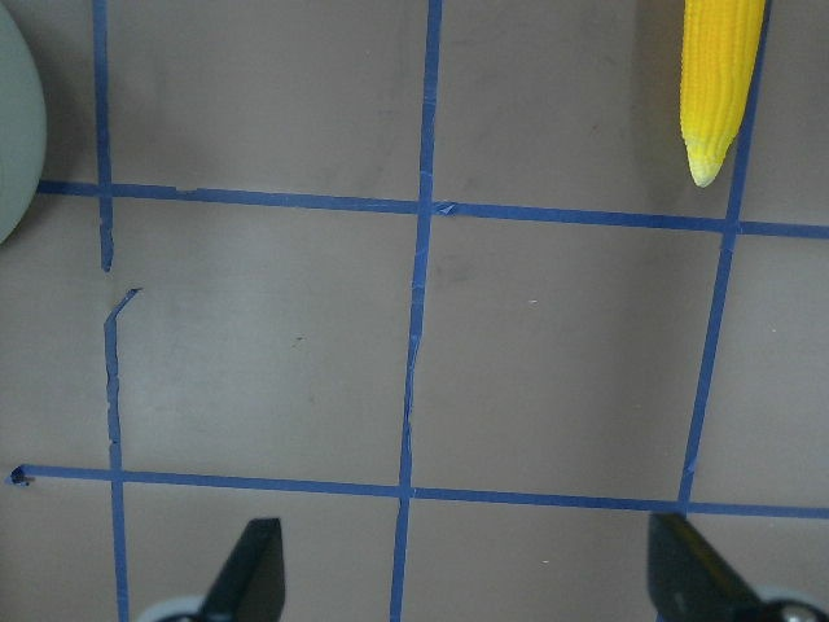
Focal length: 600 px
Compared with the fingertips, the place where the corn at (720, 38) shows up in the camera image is higher.
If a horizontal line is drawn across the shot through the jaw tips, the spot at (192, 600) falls below it.
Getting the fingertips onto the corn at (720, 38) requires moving 0.182 m to the right, 0.211 m up and 0.252 m forward.
